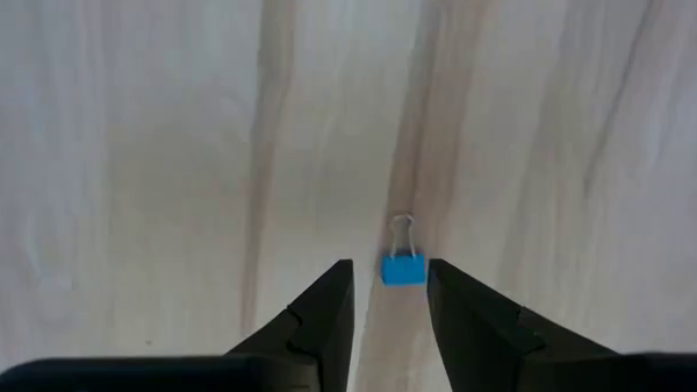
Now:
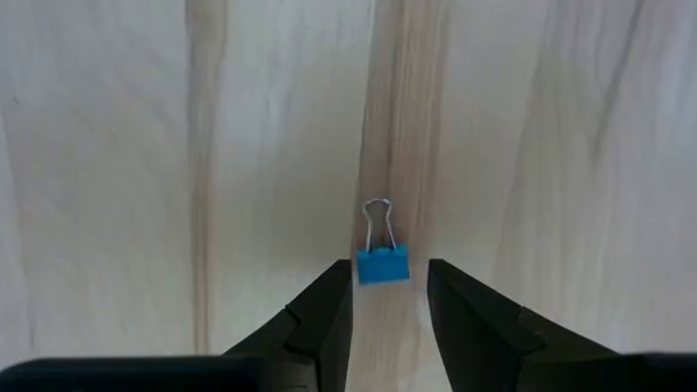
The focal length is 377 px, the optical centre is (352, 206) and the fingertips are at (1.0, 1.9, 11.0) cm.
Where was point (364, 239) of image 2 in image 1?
[389, 247]
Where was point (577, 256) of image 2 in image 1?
[570, 265]
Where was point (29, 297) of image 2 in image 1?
[109, 288]
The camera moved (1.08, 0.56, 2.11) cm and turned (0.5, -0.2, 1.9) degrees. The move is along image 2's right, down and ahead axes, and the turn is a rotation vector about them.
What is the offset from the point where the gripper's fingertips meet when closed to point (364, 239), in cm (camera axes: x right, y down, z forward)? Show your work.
Match in image 1: (389, 247)
Lens distortion: small
Corrected for the turn = (389, 247) rotated by (-0.5, 0.2, -1.9) degrees = (392, 249)
Disparity in x = 392 − 364 = 28 px
Pixels from centre = 392 − 352 = 40 px
Depth = (focal length × move right − pixels from centre × move ahead) / disparity = (377 × 1.08 − 40 × 2.11) / 28 = (407.16 − 84.4) / 28 = 322.76 / 28 = 11.5 cm
Right of the camera = (x − centre x) × depth / focal length = (364 − 352) × 11.5 / 377 = 0.4 cm
Down from the camera = (y − centre y) × depth / focal length = (239 − 206) × 11.5 / 377 = 1.0 cm
From the fingertips = (right, down, depth) − fingertips = (0.4, 1.0, 11.5) − (1.0, 1.9, 11.0) = (-0.6, -0.9, 0.5) cm
Between the fingers? maybe
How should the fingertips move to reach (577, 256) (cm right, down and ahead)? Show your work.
Match in image 1: (570, 265)
Lens distortion: small
Corrected for the turn = (570, 265) rotated by (-0.5, 0.2, -1.9) degrees = (574, 261)
Disparity in y = 261 − 256 = 5 px, too small to triangulate
Estimated depth ≈ 12.3 cm
Right of the camera = (x − centre x) × depth / focal length = (577 − 352) × 12.3 / 377 = 7.3 cm
Down from the camera = (y − centre y) × depth / focal length = (256 − 206) × 12.3 / 377 = 1.6 cm
From the fingertips = (right, down, depth) − fingertips = (7.3, 1.6, 12.3) − (1.0, 1.9, 11.0) = (6.3, -0.3, 1.3) cm
Between the fingers? no
